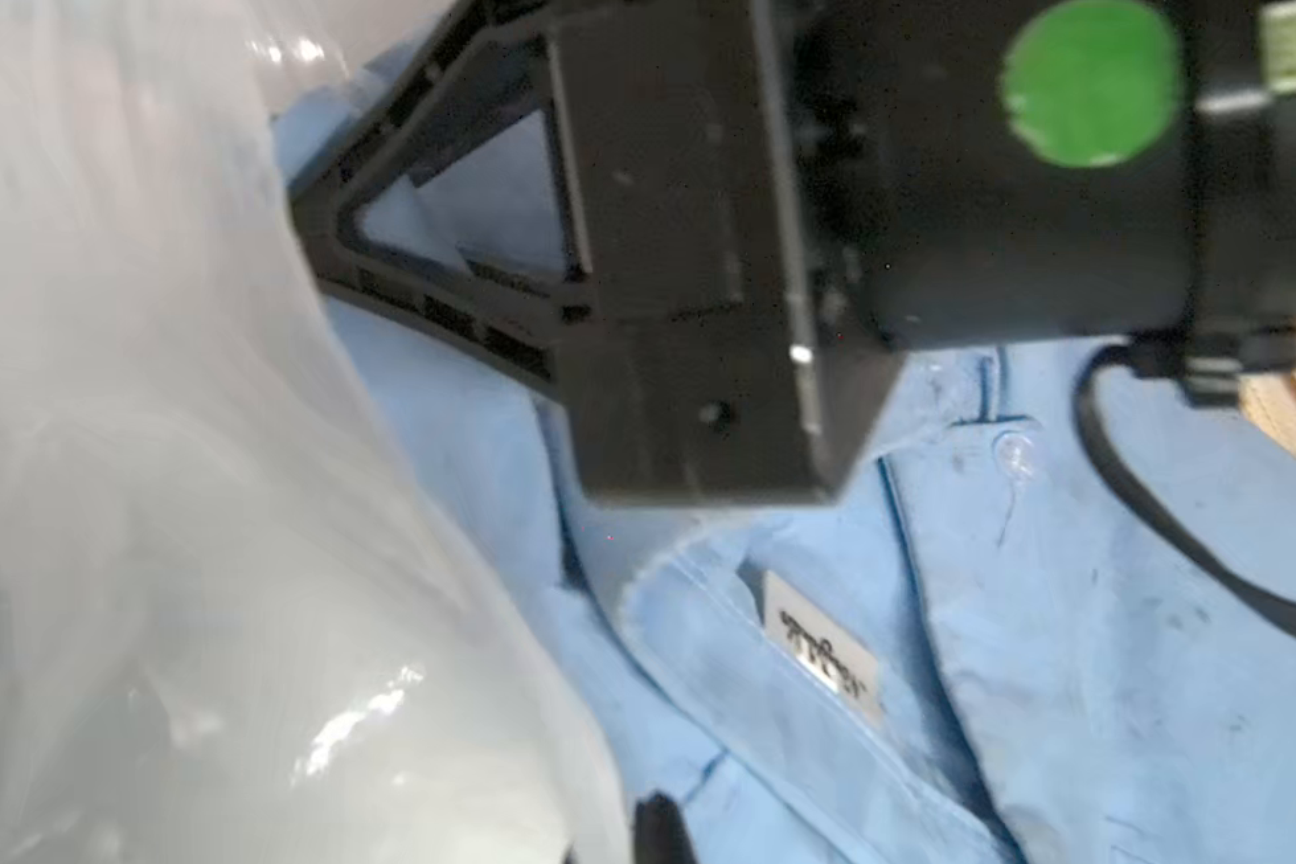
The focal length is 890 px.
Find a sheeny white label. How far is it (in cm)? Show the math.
Position in the image: (804, 630)
Opposite edges: (760, 594), (879, 695)
Apparent span = √((879 - 760)² + (695 - 594)²) = 156 px
Real span ≈ 3.1 cm
Depth = focal length × real span / apparent span = 890 × 3.1 / 156 = 17.7 cm
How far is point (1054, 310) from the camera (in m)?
0.094
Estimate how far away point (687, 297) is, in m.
0.088
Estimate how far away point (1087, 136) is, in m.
0.085
